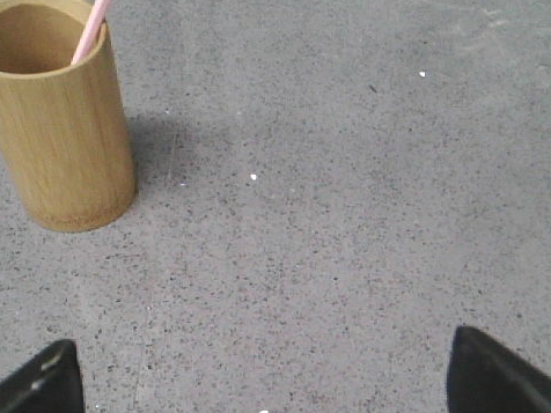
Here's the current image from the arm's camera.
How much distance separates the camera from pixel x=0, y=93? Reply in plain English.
Pixel x=0, y=93 has a depth from the camera of 29.2 cm.
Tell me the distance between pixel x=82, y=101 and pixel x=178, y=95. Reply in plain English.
Straight-line distance, pixel x=82, y=101 to pixel x=178, y=95: 18.5 cm.
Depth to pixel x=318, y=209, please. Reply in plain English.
From where the picture was taken, pixel x=318, y=209 is about 41.8 cm away.
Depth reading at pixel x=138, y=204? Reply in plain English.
In camera coordinates, pixel x=138, y=204 has a depth of 40.6 cm.
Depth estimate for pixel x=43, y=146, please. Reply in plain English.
The camera sees pixel x=43, y=146 at a depth of 32.0 cm.
